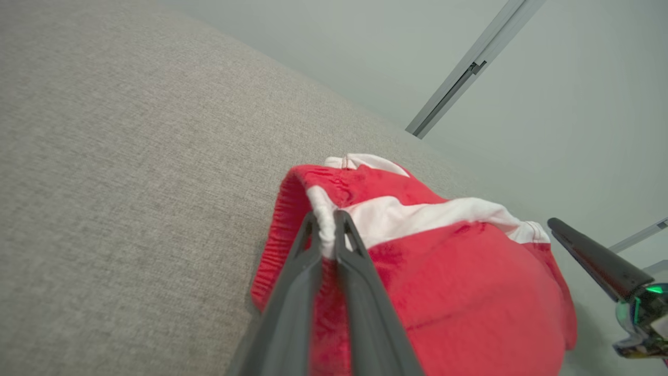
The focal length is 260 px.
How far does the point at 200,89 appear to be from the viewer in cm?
20.2

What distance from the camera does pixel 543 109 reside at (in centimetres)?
67.0

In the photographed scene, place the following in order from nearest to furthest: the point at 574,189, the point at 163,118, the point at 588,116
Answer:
the point at 163,118 → the point at 588,116 → the point at 574,189

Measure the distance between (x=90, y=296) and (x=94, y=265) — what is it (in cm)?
1.3

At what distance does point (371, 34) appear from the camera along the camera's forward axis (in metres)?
0.57

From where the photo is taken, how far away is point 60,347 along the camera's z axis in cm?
8.1

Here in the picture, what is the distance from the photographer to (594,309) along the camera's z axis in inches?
11.82

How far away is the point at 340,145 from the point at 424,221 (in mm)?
134

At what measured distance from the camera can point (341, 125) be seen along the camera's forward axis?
0.28 meters

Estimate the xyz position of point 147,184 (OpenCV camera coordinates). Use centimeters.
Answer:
(-9.6, -0.8, 13.0)

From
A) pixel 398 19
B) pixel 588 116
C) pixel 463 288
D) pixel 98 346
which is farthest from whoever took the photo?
pixel 588 116

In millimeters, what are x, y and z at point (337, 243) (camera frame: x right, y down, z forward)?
(1, 15, 86)

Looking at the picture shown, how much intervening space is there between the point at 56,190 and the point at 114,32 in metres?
0.18

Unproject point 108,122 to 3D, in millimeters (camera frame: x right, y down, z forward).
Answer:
(-130, -45, 142)

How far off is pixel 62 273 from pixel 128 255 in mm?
22

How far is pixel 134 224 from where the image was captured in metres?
0.12

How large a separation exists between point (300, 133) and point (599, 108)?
87.8 cm

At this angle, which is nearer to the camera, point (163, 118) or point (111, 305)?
point (111, 305)

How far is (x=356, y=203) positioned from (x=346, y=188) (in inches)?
0.41

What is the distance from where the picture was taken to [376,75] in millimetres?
628

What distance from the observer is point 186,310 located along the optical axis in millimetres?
105

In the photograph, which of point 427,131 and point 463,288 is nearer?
point 463,288
